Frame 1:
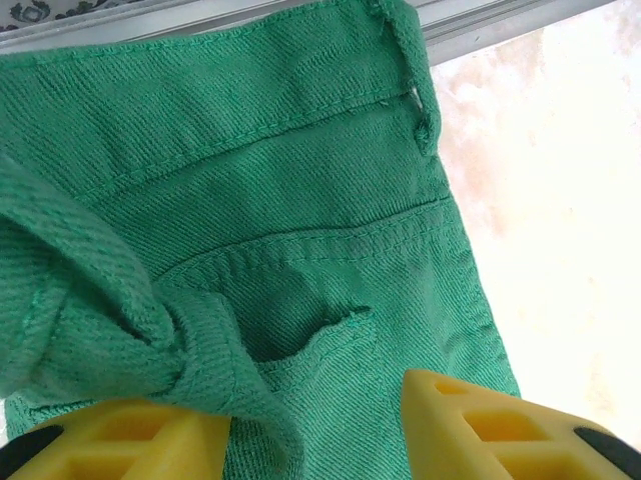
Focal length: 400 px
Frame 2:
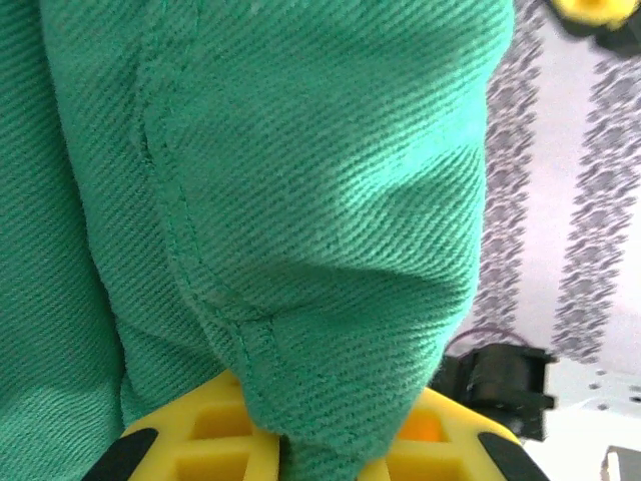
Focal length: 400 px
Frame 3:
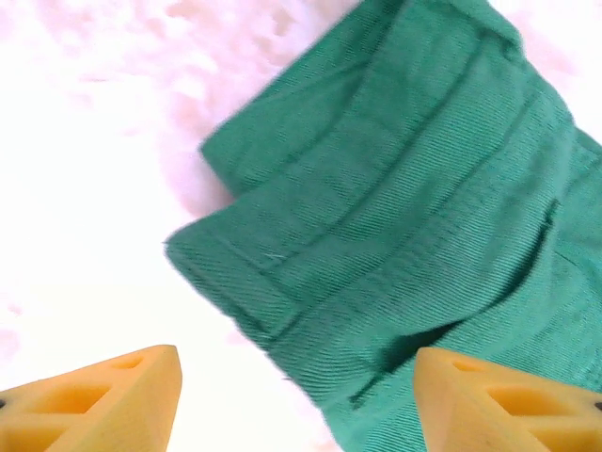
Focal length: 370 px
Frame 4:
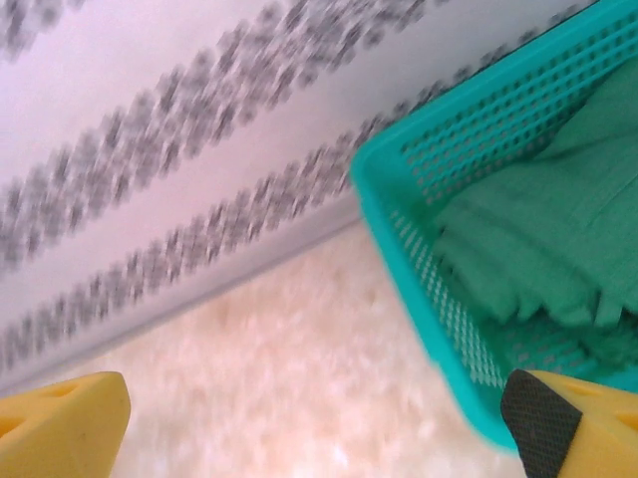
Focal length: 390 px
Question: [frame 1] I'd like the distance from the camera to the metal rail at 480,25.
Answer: roughly 0.195 metres

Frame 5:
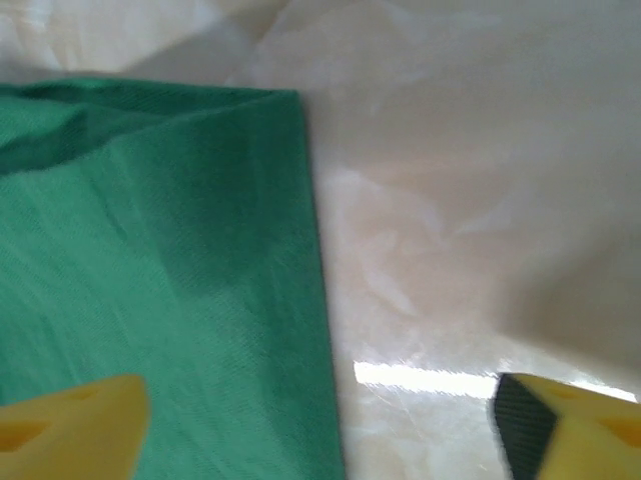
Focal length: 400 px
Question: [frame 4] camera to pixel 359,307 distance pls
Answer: roughly 0.398 metres

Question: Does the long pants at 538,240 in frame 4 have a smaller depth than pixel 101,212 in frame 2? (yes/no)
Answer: no

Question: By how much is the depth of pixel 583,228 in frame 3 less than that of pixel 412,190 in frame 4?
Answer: 0.166 metres

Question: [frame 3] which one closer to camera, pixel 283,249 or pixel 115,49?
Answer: pixel 283,249

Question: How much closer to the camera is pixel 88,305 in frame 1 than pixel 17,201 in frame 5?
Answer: 0.087 metres

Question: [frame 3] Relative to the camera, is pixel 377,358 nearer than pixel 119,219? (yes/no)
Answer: yes

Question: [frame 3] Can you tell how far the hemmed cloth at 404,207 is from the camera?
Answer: roughly 0.151 metres

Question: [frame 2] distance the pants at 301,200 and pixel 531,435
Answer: roughly 0.417 metres

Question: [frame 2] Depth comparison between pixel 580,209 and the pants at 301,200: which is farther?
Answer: pixel 580,209

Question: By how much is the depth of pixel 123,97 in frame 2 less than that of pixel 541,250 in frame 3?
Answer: 0.089 metres

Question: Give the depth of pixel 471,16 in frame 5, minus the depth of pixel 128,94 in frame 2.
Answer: 0.023 metres

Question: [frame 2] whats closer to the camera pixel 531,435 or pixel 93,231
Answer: pixel 93,231

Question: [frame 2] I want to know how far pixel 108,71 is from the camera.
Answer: roughly 0.064 metres

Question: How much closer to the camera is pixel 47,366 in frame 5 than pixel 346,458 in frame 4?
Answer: 0.123 metres

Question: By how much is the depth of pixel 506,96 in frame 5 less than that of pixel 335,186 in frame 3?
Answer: 0.066 metres

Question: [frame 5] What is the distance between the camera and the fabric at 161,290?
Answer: roughly 0.140 metres

